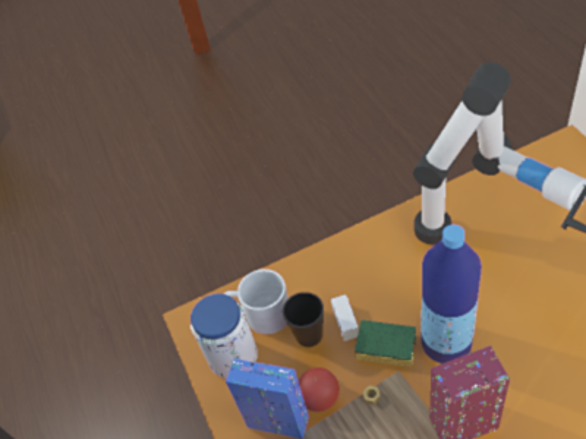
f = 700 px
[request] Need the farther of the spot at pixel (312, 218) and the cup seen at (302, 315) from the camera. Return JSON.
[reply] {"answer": "spot at pixel (312, 218)"}
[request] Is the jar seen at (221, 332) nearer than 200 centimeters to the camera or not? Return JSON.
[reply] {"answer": true}
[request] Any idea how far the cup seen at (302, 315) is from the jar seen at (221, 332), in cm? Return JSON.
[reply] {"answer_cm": 19}
